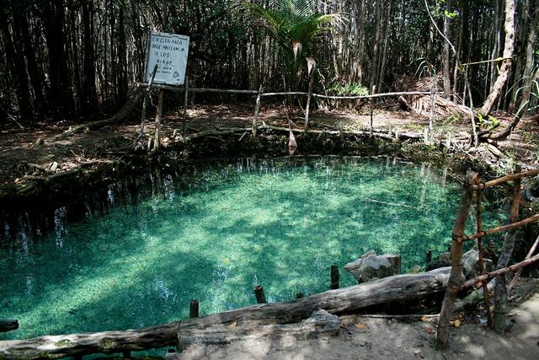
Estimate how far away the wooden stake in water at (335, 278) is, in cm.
292.4
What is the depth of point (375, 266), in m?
2.998
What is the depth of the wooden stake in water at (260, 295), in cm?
268.8
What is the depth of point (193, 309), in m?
2.576
